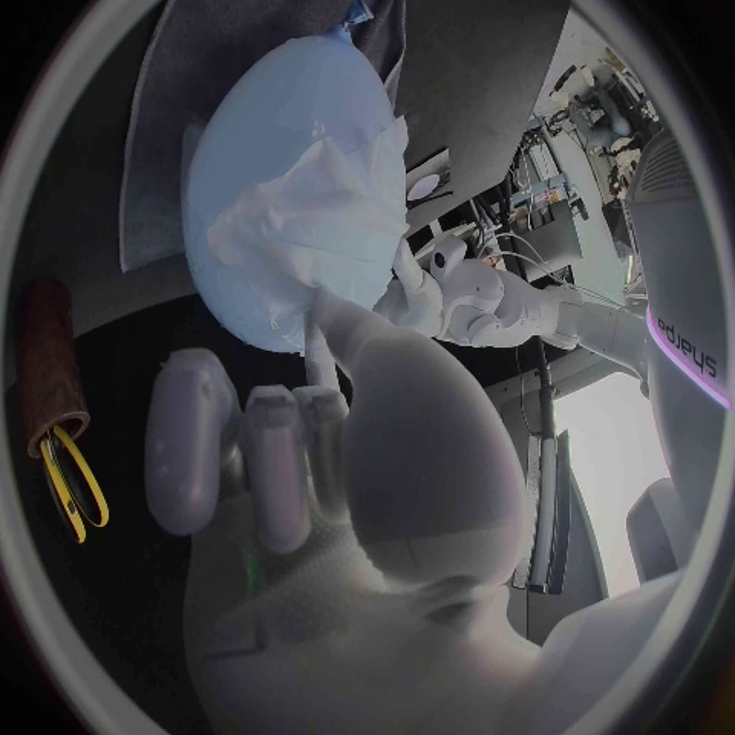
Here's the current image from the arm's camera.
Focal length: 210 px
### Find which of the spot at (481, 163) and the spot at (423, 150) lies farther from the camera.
spot at (481, 163)

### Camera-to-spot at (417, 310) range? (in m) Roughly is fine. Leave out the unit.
0.25

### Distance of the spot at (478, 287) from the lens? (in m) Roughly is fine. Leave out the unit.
0.24

